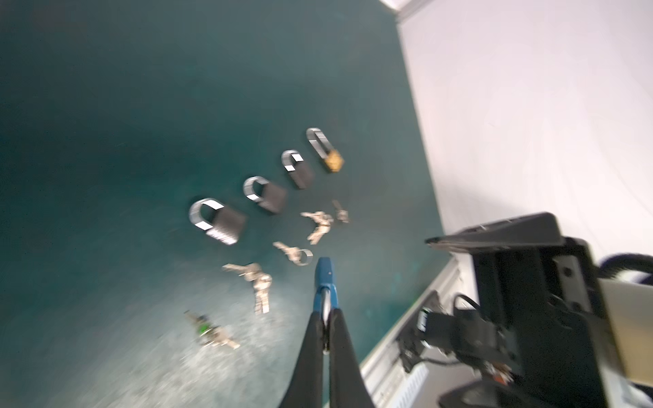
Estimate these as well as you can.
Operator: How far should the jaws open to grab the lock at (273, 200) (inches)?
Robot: 1.2 inches
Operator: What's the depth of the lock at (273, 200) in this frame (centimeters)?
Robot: 27.9 centimeters
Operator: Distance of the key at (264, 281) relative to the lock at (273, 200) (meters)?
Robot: 0.089 meters
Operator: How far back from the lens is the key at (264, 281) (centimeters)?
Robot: 26.4 centimeters
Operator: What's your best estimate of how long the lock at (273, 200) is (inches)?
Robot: 2.1 inches
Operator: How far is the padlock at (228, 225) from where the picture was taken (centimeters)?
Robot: 23.8 centimeters
